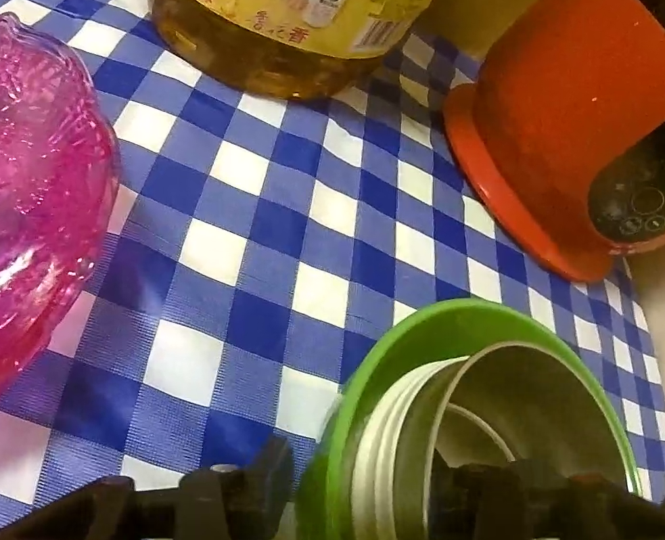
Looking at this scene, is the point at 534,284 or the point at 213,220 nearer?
the point at 213,220

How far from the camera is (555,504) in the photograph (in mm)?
89

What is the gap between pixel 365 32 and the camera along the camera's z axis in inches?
10.11

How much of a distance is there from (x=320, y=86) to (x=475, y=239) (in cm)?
14.0

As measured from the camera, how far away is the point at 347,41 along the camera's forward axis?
0.258 meters

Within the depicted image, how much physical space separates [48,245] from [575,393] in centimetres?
19.1

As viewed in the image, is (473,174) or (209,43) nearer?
(209,43)

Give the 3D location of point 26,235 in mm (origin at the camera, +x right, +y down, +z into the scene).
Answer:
(-103, -14, 147)

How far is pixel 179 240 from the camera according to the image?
0.212 meters

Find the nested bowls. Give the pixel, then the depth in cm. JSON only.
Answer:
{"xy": [474, 411], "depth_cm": 18.7}

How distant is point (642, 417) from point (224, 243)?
34.2 cm

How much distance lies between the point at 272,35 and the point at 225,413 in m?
0.190

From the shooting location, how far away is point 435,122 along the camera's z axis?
0.377m

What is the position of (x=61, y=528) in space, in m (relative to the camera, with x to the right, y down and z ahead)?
(-0.049, 0.044, 0.071)

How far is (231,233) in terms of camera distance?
228 millimetres

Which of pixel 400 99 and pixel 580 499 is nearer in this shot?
pixel 580 499

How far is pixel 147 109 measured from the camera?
0.239 m

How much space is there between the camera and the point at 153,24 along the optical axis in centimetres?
27.2
